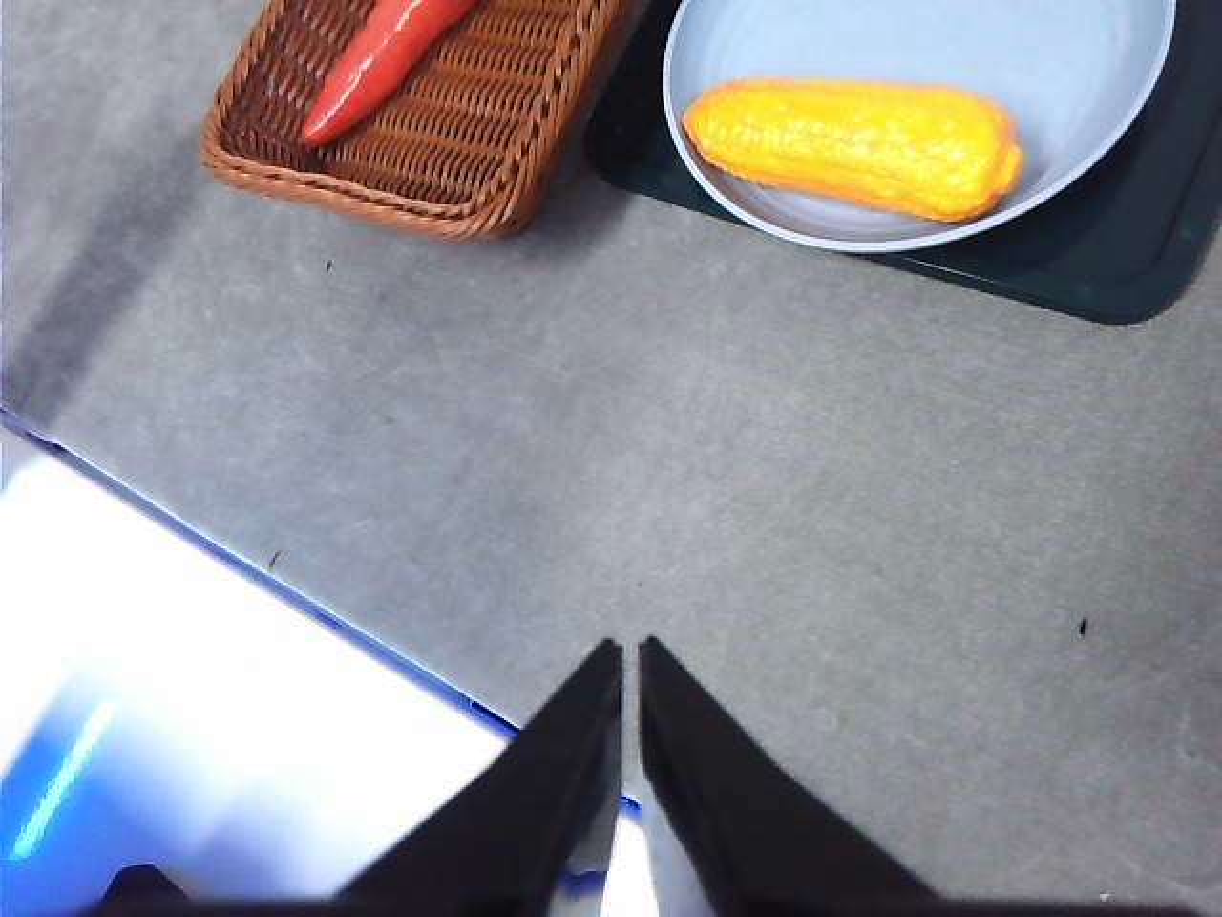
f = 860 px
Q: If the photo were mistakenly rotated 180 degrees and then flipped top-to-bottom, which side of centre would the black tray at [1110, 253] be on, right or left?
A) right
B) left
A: B
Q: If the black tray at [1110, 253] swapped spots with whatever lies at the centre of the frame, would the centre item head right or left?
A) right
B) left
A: A
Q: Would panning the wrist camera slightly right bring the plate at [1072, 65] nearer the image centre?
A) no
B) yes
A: B
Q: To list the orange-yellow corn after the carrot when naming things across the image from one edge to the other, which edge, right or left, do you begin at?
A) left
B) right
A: A
